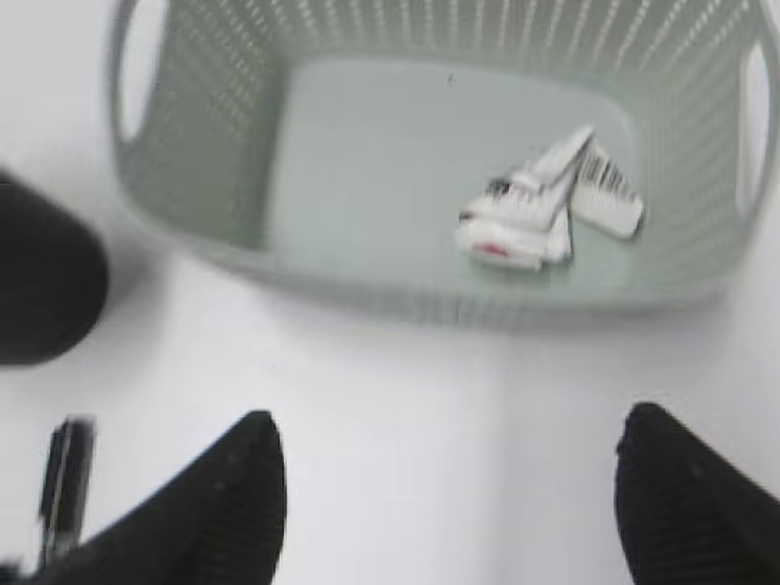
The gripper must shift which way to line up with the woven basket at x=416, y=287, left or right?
Left
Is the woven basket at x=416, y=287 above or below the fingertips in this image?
Above
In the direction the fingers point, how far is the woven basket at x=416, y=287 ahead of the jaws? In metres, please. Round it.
Approx. 0.10 metres
